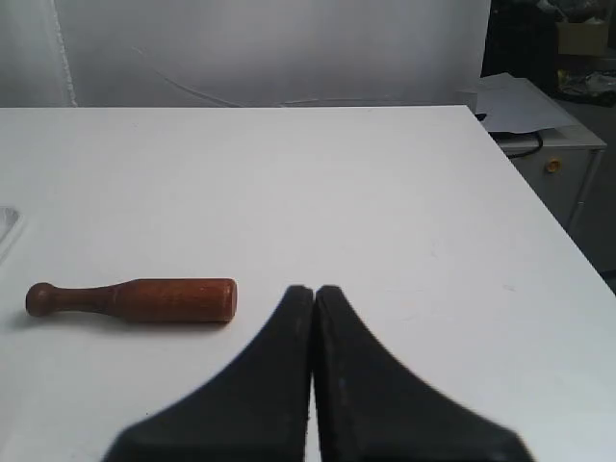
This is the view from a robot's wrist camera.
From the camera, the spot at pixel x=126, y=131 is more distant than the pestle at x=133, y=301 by 289 mm.
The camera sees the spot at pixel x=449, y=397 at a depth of 305 mm.
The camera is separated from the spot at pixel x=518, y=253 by 425 mm.
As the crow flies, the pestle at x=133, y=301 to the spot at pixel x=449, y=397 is 222 mm.
